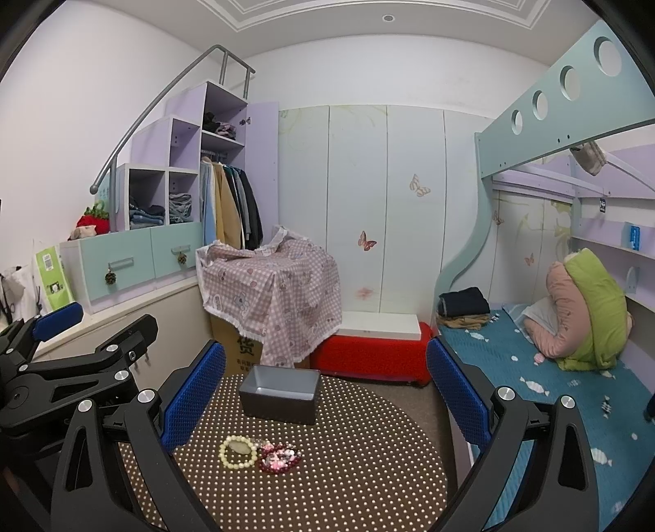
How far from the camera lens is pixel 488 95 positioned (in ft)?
3.90

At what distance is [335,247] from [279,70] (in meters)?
1.52

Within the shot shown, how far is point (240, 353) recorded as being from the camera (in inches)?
49.07

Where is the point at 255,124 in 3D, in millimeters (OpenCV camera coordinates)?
(-494, -1100, 1594)

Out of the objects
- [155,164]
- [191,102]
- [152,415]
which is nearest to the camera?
[152,415]

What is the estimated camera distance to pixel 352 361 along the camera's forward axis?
1.50 metres

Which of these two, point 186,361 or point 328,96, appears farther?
point 328,96

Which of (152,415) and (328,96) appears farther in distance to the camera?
(328,96)

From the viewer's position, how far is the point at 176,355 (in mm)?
1018

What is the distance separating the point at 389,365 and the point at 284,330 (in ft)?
2.46

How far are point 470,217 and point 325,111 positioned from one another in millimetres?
1237

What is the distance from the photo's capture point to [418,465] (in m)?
0.30

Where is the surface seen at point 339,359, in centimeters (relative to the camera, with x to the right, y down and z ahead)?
(10.5, 53.8, 151.8)

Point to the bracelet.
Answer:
(238, 450)

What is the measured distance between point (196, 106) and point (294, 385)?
157.5cm

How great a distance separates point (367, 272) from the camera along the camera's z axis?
5.669ft

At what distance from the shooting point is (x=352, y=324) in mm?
1576

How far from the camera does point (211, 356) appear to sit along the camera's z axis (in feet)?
0.32
